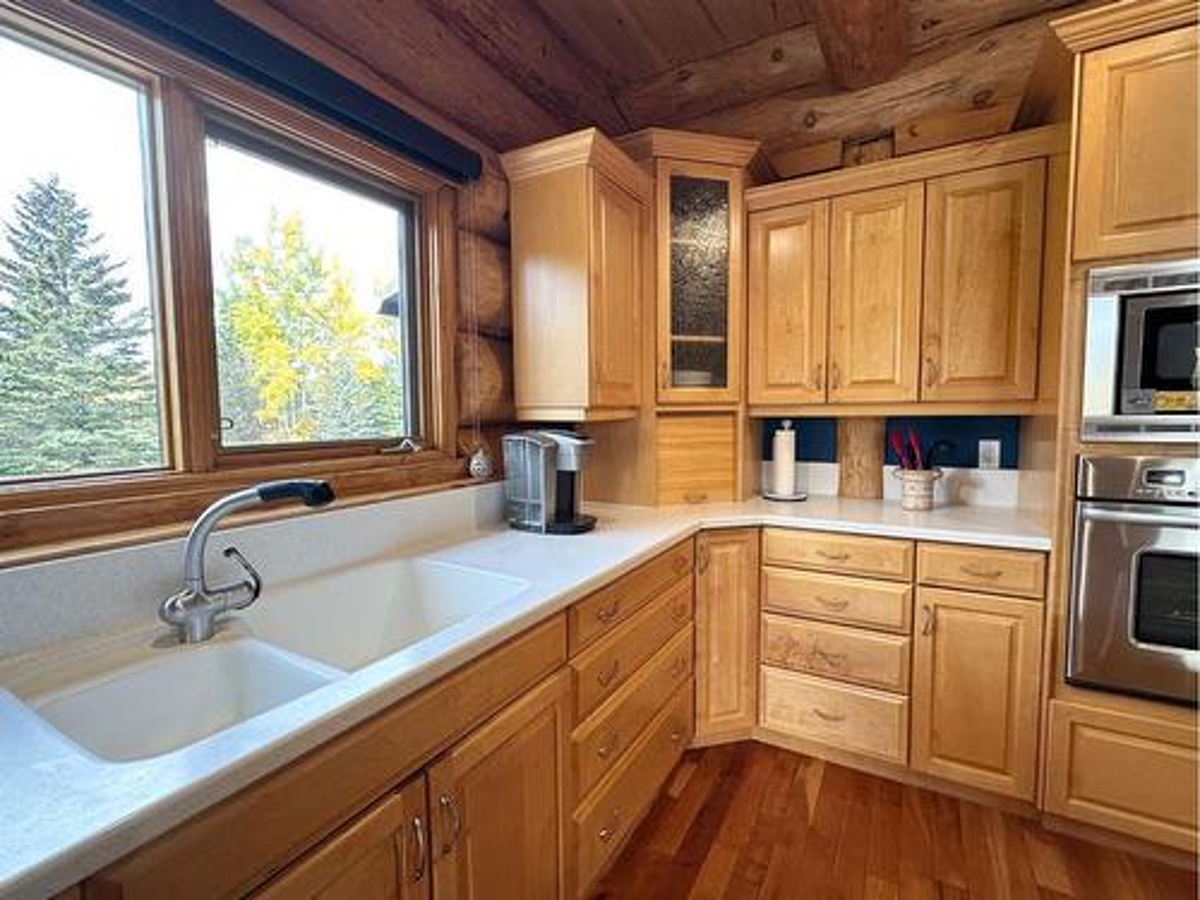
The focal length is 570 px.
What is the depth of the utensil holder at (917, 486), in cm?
212.4
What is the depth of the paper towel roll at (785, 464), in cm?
235.7
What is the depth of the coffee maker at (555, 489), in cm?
185.5
